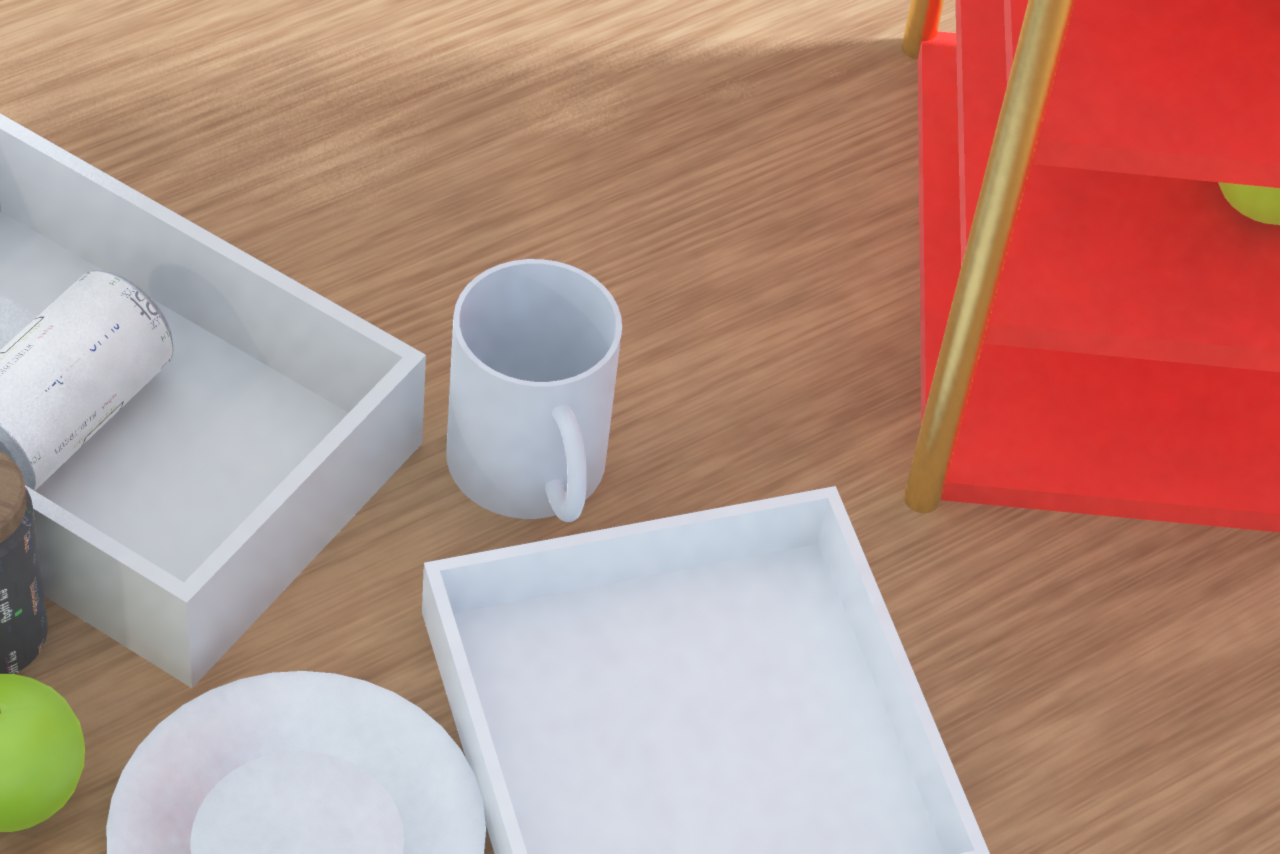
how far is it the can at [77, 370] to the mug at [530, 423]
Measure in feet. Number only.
0.8
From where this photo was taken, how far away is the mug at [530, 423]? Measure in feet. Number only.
5.0
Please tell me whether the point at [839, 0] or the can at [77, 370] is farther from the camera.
point at [839, 0]
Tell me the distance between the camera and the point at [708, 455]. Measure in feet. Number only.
5.3
